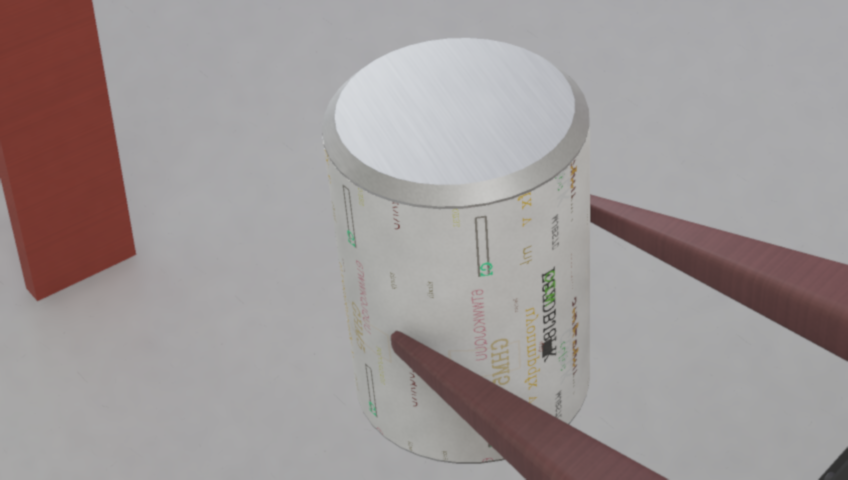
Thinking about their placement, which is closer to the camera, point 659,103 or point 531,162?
point 531,162

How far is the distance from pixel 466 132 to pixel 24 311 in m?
1.969

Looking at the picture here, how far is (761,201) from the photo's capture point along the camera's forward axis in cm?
249.1

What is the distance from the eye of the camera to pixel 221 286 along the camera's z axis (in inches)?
93.51

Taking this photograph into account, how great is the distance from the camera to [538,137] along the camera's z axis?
0.457 metres

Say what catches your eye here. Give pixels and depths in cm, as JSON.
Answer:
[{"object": "can", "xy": [462, 232], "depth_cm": 45.0}]

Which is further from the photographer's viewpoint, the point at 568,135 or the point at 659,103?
the point at 659,103

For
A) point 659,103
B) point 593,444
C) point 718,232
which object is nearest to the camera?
point 593,444

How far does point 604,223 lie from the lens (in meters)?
0.513

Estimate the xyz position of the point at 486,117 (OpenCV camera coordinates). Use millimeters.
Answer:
(17, -33, 465)

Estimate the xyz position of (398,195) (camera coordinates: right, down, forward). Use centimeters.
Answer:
(-0.7, -1.2, 44.8)

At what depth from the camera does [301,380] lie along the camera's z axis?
87.96 inches

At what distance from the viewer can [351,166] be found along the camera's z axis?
0.456 meters

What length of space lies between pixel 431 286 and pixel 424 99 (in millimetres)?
52

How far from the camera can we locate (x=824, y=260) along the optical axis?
482 millimetres

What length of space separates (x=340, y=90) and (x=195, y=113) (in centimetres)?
223.0

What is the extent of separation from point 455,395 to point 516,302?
32mm

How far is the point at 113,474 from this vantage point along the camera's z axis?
2.118m
